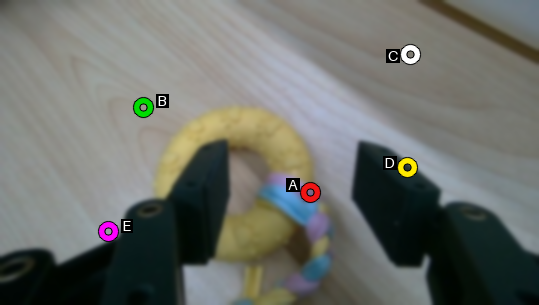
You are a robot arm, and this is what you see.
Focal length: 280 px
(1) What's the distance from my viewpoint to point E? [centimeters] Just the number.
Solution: 13.0
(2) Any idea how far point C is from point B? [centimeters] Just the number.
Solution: 14.9
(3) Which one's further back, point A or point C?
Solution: point C
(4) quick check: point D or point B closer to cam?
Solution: point D
